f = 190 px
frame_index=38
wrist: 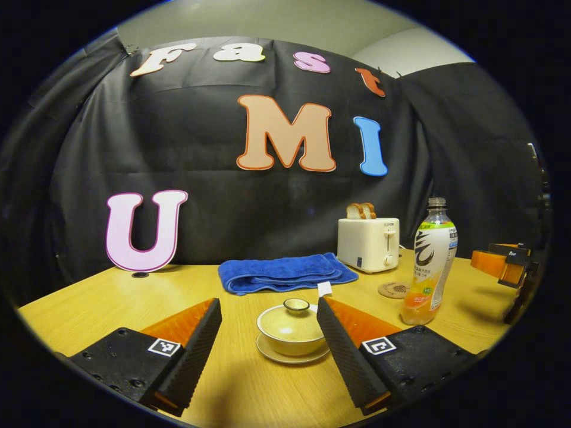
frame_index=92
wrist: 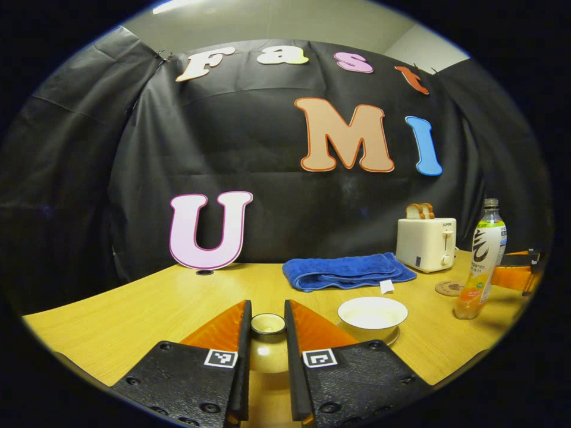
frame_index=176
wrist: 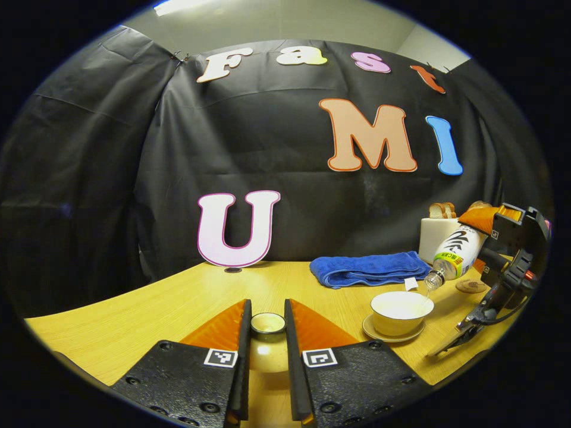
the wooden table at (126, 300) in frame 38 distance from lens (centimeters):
24
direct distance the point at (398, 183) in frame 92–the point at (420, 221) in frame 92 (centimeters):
23
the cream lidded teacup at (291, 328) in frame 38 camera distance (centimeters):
15
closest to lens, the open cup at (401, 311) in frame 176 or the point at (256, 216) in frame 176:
open cup at (401, 311) in frame 176
